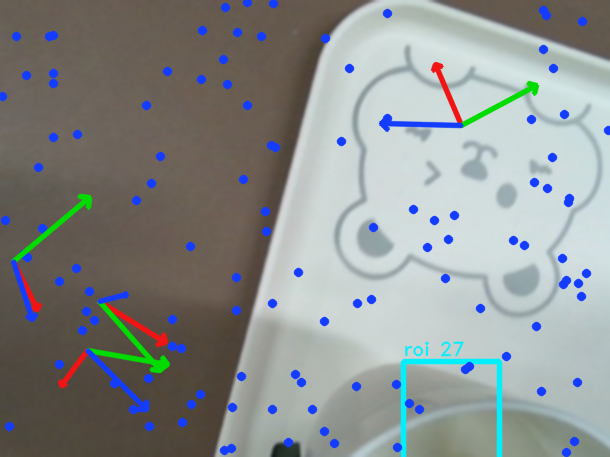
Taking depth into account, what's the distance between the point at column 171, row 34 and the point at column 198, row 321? about 0.109 m
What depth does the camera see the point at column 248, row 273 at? about 0.225 m
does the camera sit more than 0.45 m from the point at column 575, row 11 no
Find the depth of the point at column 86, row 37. about 0.224 m
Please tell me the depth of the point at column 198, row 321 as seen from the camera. about 0.224 m
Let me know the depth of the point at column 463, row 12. about 0.231 m
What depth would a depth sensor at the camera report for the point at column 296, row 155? about 0.212 m
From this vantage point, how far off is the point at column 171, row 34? about 0.225 m
